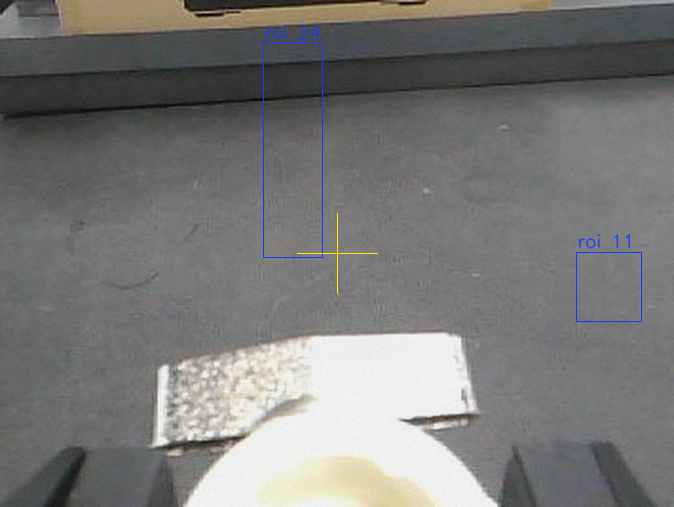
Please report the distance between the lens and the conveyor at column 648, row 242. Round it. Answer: Approximately 29 inches.
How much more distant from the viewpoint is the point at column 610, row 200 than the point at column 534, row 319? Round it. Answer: Approximately 4 inches.
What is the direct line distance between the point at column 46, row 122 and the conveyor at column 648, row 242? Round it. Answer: Approximately 22 inches.
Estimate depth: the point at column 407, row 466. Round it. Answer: Approximately 4 inches.
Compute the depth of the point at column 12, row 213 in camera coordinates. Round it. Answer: Approximately 31 inches.
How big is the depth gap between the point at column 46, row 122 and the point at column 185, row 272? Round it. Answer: Approximately 8 inches.
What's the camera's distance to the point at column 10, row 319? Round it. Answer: Approximately 27 inches.
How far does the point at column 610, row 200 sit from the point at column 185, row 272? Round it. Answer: Approximately 14 inches.
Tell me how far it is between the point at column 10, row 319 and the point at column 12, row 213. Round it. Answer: Approximately 6 inches.
